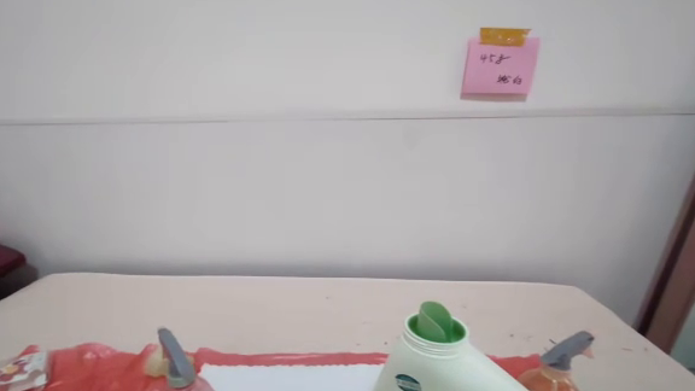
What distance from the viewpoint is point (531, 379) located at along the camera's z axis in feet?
1.763

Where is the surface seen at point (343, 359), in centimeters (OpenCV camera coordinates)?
(-0.9, 35.7, 60.3)

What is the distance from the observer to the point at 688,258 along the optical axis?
38.17 inches

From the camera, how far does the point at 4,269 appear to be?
32.36 inches

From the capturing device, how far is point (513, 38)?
801mm

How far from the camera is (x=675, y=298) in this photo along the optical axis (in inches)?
39.77

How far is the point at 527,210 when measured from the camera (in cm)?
102.9

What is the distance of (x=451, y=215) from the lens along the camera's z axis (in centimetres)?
108.5

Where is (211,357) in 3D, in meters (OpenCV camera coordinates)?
(-0.226, 0.357, 0.588)

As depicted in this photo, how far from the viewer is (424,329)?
34.9cm

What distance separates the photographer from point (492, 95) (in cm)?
83.5
